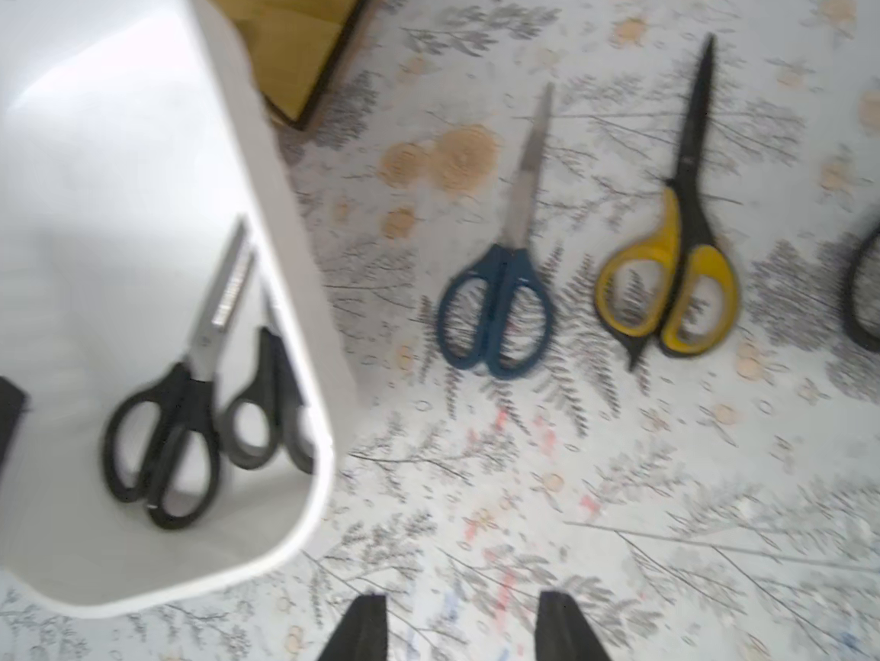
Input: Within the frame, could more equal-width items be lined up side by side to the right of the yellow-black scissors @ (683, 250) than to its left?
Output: no
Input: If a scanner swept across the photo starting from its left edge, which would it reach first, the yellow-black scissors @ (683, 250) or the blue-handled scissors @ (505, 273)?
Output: the blue-handled scissors
